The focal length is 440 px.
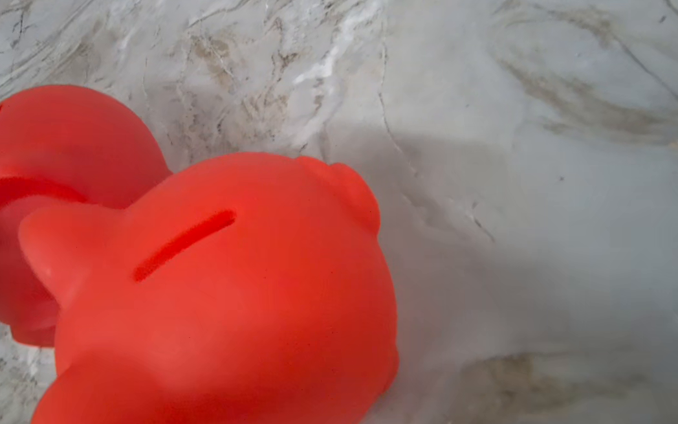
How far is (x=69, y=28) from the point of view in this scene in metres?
0.398

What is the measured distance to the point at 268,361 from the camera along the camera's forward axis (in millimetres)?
108

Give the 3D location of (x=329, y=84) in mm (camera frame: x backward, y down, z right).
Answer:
(-265, -71, -8)

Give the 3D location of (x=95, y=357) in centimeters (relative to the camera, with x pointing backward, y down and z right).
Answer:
(-10.0, 3.4, -6.1)

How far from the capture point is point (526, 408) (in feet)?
0.549

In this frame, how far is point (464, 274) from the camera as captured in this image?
19.5 centimetres

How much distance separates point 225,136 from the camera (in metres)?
0.270

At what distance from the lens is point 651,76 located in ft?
0.702

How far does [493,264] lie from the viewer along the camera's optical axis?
0.193 metres

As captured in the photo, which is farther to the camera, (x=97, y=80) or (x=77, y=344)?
(x=97, y=80)

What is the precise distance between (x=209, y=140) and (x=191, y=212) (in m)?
0.169

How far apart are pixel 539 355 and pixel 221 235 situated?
0.129 metres

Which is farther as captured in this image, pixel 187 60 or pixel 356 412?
pixel 187 60

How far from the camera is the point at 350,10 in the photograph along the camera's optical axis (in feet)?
0.948

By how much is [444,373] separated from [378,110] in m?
0.131

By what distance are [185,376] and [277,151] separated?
0.547 feet

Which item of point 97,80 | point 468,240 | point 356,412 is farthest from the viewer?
point 97,80

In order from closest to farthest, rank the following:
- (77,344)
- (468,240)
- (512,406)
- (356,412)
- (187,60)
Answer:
(77,344), (356,412), (512,406), (468,240), (187,60)

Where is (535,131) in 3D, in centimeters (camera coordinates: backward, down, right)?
(-21.6, -3.4, 8.7)

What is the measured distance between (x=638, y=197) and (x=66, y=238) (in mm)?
209

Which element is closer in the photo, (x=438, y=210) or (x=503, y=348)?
(x=503, y=348)

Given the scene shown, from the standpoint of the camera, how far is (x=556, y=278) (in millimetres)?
185

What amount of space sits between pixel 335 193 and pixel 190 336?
2.22 inches
